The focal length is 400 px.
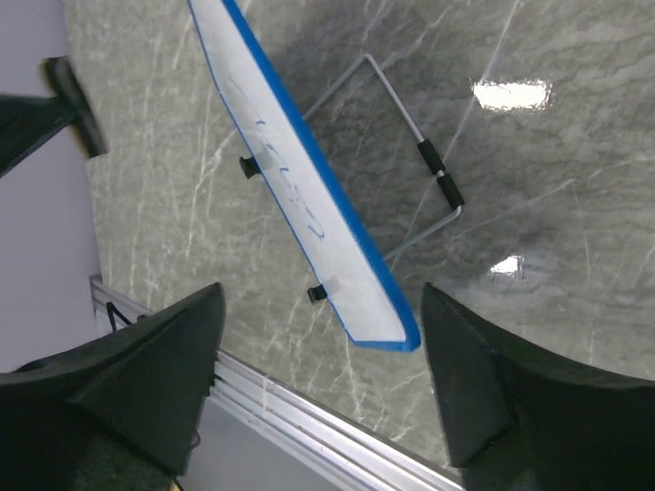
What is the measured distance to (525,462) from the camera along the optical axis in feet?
0.222

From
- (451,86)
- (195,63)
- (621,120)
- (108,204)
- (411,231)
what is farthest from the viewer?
(108,204)

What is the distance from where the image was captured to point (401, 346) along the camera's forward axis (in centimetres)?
19.1

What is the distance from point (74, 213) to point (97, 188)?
8.8 centimetres

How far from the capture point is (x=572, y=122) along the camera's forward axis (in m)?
0.247

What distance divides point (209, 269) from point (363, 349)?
0.815 feet

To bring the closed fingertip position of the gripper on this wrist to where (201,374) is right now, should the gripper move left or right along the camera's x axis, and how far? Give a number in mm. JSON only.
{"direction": "left", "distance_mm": 37}

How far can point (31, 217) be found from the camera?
69.1 centimetres

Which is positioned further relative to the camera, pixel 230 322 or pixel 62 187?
pixel 62 187

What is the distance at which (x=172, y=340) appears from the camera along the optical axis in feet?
0.334

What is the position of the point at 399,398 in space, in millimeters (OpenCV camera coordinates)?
(60, 145, 375)

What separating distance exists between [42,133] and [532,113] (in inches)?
13.48

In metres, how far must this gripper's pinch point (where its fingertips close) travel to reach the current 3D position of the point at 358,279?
0.061

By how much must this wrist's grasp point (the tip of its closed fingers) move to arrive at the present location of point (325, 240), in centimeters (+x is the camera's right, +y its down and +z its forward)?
(-0.1, -2.0, 9.6)

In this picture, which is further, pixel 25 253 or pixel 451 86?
pixel 25 253

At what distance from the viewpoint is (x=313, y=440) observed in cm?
46.4

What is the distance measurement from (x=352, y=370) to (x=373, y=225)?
0.505 feet

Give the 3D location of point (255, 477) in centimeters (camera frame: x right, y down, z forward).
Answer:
(-11.3, 32.9, 56.1)

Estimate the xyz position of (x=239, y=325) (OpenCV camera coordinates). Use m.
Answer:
(-0.122, 0.105, 0.512)

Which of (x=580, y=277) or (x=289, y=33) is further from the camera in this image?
(x=289, y=33)

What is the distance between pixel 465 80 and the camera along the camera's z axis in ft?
0.926

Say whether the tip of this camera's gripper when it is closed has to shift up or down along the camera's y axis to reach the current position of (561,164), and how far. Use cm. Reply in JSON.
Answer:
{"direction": "up", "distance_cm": 6.9}

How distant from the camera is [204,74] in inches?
17.99

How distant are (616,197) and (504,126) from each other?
3.25 inches

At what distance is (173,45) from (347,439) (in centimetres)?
49.9

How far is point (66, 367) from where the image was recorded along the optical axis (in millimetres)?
72

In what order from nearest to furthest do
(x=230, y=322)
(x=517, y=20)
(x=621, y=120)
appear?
(x=621, y=120), (x=517, y=20), (x=230, y=322)
